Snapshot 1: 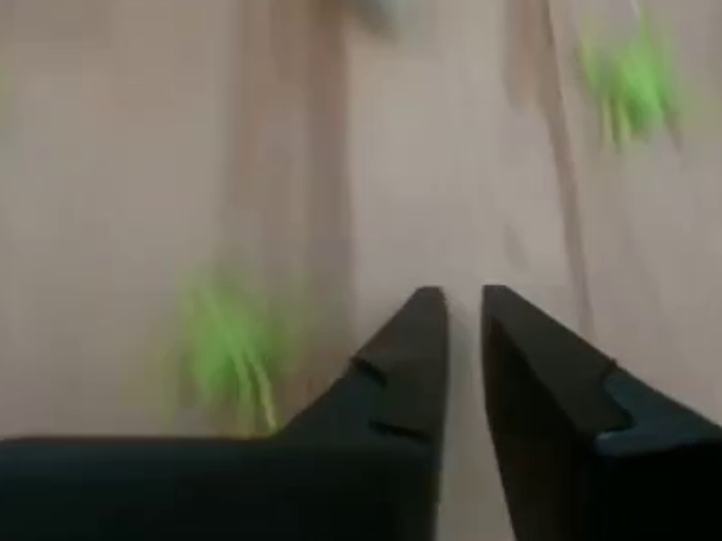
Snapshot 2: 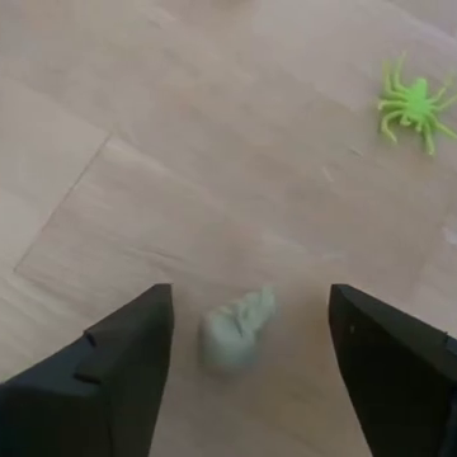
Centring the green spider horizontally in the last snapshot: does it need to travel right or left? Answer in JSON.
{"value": "left"}
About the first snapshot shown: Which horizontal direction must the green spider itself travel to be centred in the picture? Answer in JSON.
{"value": "right"}
